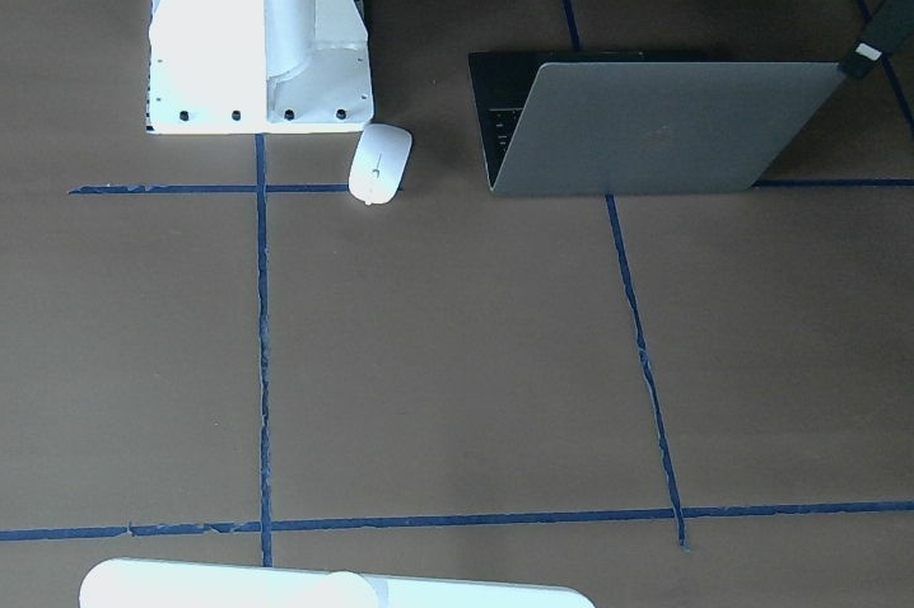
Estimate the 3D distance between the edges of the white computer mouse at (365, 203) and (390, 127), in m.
0.108
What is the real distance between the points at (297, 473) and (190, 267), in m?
0.266
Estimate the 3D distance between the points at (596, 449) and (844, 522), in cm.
24.8
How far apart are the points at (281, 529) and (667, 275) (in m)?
0.515
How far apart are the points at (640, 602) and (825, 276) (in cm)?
45.5
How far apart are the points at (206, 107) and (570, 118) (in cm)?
41.6
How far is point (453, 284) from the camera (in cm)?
96.0
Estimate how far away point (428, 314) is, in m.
0.939
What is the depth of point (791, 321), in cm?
96.0
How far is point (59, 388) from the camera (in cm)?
88.5
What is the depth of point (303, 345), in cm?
91.7
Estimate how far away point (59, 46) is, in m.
1.071
